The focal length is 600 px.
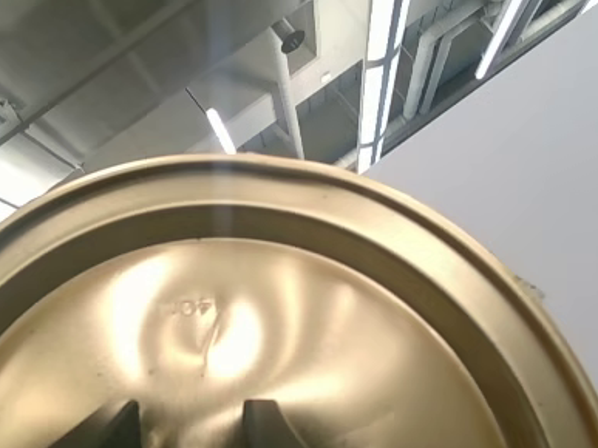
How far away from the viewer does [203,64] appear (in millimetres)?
2081

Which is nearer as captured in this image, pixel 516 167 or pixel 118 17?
pixel 516 167

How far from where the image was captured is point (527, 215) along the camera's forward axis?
421 millimetres

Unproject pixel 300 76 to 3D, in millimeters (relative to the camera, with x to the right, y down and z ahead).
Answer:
(1, -704, 2969)

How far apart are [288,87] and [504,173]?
2.425 m

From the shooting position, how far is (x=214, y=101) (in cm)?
259.3

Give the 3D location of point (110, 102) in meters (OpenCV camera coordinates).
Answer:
(-0.624, -0.399, 1.984)

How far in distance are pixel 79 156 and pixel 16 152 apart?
256 millimetres

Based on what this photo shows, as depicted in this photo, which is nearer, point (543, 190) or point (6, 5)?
point (543, 190)

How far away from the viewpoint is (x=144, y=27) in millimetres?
1820

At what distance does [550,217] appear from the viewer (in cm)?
41.8

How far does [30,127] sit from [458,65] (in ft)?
7.982

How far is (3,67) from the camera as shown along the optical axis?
5.432 feet

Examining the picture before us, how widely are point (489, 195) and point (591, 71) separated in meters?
0.109

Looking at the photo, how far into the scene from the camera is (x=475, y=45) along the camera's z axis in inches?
133.42

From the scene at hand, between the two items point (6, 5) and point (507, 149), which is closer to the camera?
point (507, 149)

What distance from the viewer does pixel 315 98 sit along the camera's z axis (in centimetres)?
365.2

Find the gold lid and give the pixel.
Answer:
(217, 309)
